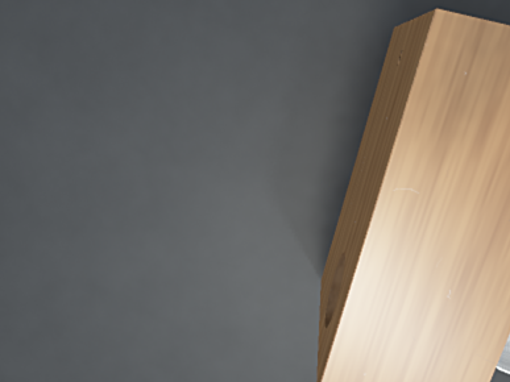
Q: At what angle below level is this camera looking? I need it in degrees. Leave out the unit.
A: 73
